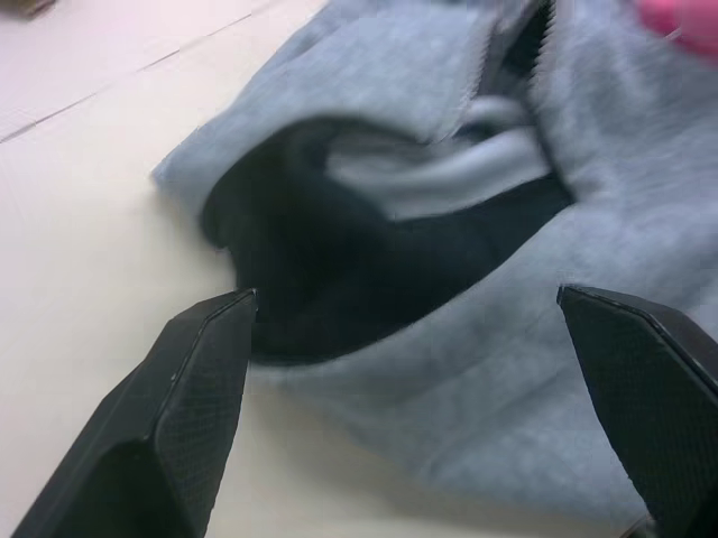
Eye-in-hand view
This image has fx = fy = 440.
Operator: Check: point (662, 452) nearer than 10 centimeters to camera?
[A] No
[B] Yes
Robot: [B]
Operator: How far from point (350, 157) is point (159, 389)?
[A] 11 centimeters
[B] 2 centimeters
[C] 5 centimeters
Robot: [A]
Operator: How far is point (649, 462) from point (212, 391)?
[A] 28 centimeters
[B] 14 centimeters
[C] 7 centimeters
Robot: [C]
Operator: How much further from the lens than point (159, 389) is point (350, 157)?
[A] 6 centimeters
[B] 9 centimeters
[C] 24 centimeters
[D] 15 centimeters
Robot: [B]
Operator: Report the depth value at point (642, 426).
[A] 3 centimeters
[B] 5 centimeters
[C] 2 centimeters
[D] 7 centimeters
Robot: [D]
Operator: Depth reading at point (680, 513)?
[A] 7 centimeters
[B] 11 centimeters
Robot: [A]
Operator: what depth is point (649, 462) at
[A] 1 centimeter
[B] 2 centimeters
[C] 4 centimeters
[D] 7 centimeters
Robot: [D]
